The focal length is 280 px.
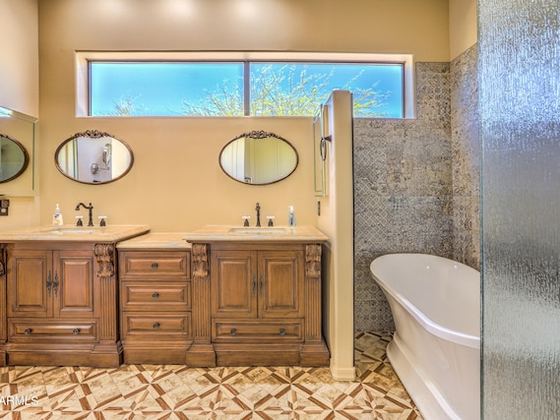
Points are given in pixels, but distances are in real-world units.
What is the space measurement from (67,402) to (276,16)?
3364mm

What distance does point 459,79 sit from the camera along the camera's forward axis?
2546mm

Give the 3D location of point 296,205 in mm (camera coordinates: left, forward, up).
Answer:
(-162, 2731, 47)

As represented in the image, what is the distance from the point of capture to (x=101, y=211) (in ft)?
8.88

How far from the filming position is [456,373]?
143 cm

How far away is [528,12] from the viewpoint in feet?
1.88

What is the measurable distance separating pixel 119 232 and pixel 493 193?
7.91 ft

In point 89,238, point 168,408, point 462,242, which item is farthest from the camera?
point 462,242

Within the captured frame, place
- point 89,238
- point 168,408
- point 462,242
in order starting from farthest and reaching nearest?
point 462,242 > point 89,238 > point 168,408

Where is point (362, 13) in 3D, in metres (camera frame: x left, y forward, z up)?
(-0.78, 2.68, 1.86)

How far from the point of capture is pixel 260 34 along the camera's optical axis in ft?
8.77

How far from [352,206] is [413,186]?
43.7 inches

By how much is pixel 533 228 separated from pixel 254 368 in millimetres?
1992

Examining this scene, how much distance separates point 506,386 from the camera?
626 millimetres

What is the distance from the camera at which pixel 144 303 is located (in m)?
2.13

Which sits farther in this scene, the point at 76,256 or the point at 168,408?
the point at 76,256

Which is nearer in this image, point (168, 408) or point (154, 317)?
point (168, 408)

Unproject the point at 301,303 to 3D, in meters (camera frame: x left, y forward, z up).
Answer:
(-0.16, 2.10, -0.69)

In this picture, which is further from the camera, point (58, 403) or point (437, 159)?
point (437, 159)

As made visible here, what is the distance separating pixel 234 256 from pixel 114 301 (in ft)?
3.09

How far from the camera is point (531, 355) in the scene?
1.84ft

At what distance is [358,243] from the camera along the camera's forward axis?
8.87 feet

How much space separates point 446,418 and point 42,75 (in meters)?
4.08
